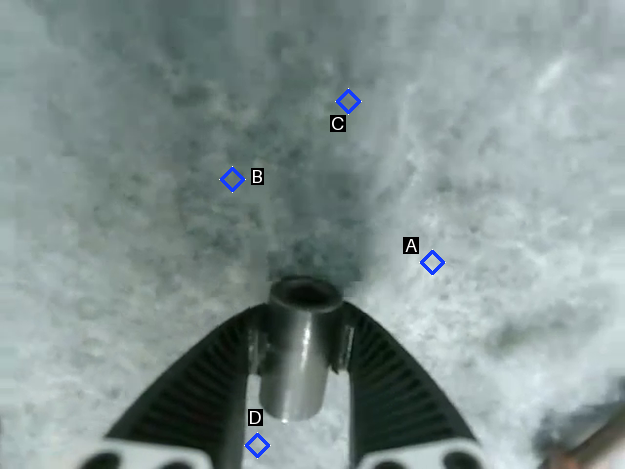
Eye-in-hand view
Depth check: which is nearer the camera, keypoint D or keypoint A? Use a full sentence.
When keypoint D and keypoint A are compared by distance to the camera, the closer is keypoint A.
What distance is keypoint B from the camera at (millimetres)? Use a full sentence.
Measured from the camera, keypoint B is 117 millimeters away.
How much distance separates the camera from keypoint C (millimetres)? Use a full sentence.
Keypoint C lies at roughly 109 millimeters from the camera.
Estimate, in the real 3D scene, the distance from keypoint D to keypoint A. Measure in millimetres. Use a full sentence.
Keypoint D and keypoint A are 84 millimeters apart.
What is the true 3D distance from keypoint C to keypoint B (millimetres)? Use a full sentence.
A straight line from keypoint C to keypoint B would be 36 millimeters long.
